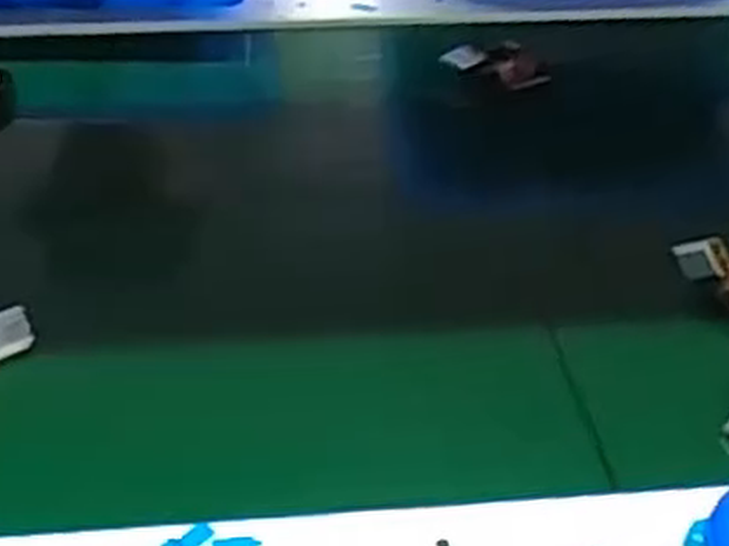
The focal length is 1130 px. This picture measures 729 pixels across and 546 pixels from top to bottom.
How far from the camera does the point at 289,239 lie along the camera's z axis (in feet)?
3.786

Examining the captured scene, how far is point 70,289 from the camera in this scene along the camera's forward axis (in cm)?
112.5

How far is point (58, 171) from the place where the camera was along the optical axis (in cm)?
109.6

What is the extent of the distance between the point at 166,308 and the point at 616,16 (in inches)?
22.63

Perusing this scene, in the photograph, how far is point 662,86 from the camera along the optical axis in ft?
2.623

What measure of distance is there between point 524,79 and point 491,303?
18.5 centimetres

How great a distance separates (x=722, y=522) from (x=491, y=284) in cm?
41.5

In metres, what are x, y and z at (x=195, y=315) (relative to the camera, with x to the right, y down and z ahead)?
(-0.176, 0.044, 1.165)

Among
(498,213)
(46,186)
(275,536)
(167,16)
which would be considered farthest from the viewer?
(46,186)

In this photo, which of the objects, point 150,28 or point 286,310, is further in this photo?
point 286,310

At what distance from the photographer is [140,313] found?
1.153 metres

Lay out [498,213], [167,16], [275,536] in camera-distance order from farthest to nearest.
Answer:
[498,213] → [167,16] → [275,536]

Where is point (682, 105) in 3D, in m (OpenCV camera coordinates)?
(0.223, -0.118, 0.801)

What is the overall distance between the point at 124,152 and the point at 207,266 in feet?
0.478

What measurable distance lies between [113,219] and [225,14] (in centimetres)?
46.0

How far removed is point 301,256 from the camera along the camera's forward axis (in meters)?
1.158

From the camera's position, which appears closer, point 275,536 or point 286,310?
point 275,536

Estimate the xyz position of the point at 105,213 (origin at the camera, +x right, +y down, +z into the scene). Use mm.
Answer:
(-261, -60, 1120)

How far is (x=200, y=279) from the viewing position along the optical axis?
1.156 meters

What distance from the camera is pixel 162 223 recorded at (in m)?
1.138

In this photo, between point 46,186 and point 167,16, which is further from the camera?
point 46,186

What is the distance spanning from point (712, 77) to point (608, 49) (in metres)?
0.075

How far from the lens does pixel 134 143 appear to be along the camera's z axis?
1110mm
